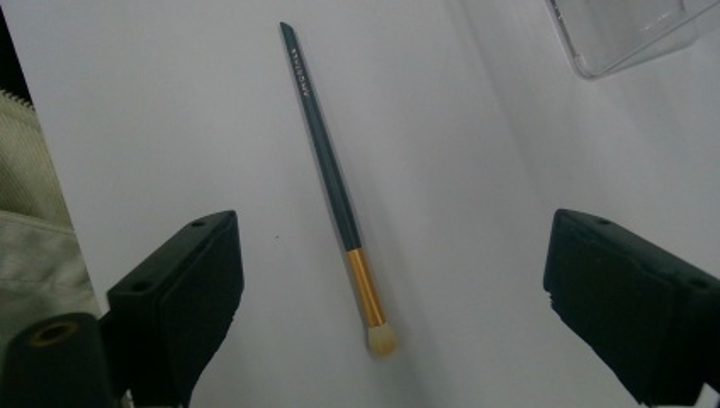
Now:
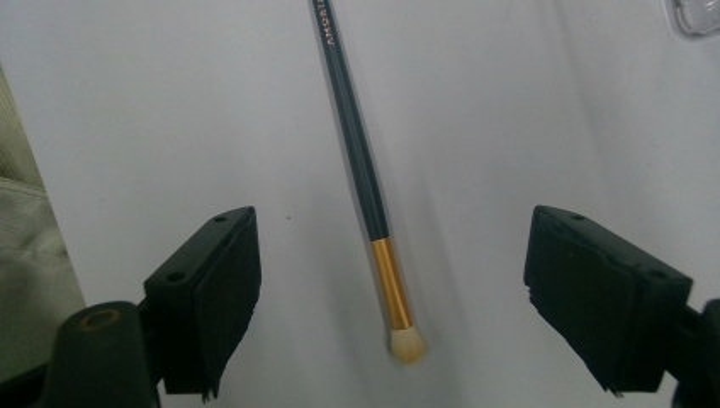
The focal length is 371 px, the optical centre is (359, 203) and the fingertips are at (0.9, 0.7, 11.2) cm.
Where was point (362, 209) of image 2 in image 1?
[337, 225]
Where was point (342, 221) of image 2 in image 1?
[321, 237]
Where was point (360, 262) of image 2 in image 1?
[338, 271]
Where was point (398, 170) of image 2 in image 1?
[366, 192]
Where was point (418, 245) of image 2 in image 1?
[387, 254]
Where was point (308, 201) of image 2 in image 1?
[291, 221]
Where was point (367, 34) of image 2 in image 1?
[336, 87]
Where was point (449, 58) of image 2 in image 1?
[403, 101]
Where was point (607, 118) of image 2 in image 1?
[534, 142]
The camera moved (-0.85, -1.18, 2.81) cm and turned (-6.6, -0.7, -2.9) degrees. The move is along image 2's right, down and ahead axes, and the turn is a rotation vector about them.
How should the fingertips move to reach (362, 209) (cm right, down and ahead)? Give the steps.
In image 1: (337, 225)
Lens distortion: small
Without the rotation = (337, 225) rotated by (6.6, 0.7, 2.9) degrees = (342, 181)
Disparity in y = 181 - 209 = -28 px
Pixels from centre = 181 - 203 = -22 px
Depth = (focal length * move down - pixels from centre * move ahead) / disparity = (371 * (-1.18) - (-22) * 2.81) / (-28) = (-437.78 - (-61.82)) / (-28) = -375.96 / (-28) = 13.4 cm
Right of the camera = (x - centre x) * depth / focal length = (362 - 359) * 13.4 / 371 = 0.1 cm
Down from the camera = (y - centre y) * depth / focal length = (209 - 203) * 13.4 / 371 = 0.2 cm
From the fingertips = (right, down, depth) - fingertips = (0.1, 0.2, 13.4) - (0.9, 0.7, 11.2) = (-0.8, -0.5, 2.2) cm
Between the fingers? no
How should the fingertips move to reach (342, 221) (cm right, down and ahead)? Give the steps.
In image 1: (321, 237)
Lens distortion: small
Without the rotation = (321, 237) rotated by (6.6, 0.7, 2.9) degrees = (325, 192)
Disparity in y = 192 - 221 = -29 px
Pixels from centre = 192 - 203 = -11 px
Depth = (focal length * move down - pixels from centre * move ahead) / disparity = (371 * (-1.18) - (-11) * 2.81) / (-29) = (-437.78 - (-30.91)) / (-29) = -406.87 / (-29) = 14.0 cm
Right of the camera = (x - centre x) * depth / focal length = (342 - 359) * 14.0 / 371 = -0.6 cm
Down from the camera = (y - centre y) * depth / focal length = (221 - 203) * 14.0 / 371 = 0.7 cm
From the fingertips = (right, down, depth) - fingertips = (-0.6, 0.7, 14.0) - (0.9, 0.7, 11.2) = (-1.5, 0.0, 2.8) cm
Between the fingers? no
